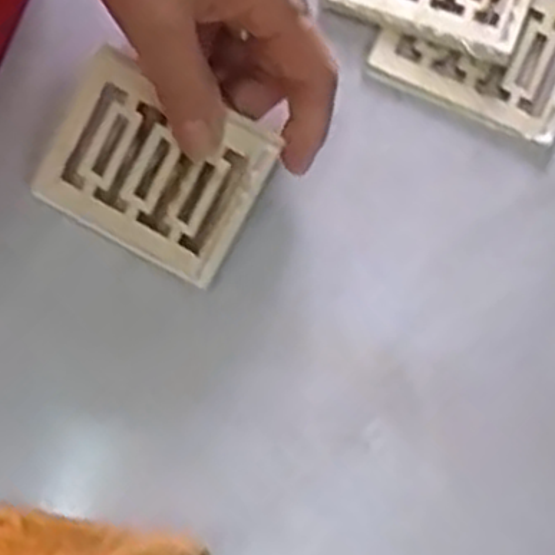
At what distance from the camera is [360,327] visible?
395mm

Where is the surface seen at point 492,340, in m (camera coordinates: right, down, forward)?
(0.084, 0.024, 0.397)

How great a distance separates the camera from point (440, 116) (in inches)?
15.89

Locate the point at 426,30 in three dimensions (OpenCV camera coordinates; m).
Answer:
(0.060, -0.099, 0.401)

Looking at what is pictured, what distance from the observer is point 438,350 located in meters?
0.396

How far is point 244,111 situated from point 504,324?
13.1cm

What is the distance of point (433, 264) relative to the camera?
401 millimetres

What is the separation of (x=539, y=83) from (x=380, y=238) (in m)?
0.090

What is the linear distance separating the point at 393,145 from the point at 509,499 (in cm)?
14.2

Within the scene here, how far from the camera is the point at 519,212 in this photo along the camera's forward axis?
0.404 meters

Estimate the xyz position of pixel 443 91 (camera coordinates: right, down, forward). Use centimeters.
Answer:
(6.7, -7.5, 40.4)

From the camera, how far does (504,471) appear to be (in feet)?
1.273

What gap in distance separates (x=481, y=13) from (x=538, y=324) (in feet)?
0.411

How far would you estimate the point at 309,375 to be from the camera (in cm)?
39.4

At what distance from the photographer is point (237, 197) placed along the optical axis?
385mm

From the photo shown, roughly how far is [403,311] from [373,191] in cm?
4.9

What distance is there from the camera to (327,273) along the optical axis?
0.397 meters

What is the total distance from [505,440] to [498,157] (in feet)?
0.363
